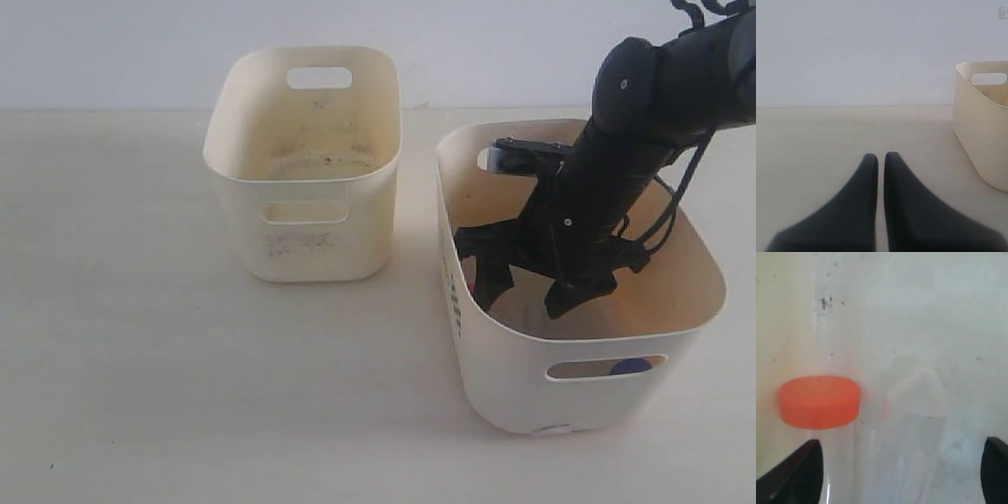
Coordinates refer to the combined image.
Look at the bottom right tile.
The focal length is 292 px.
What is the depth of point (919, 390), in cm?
13.3
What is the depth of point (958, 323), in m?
0.122
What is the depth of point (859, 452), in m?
0.148
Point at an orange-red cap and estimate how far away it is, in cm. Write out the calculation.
Location: (819, 401)
Opposite edges: (778, 404), (860, 400)
Size in the image = sqrt((860 - 778)**2 + (404 - 400)**2) = 82 px
Physical size ~ 3.5 cm
Distance from the camera = focal length * physical size / size in the image = 292 * 3.5 / 82 = 12.5 cm
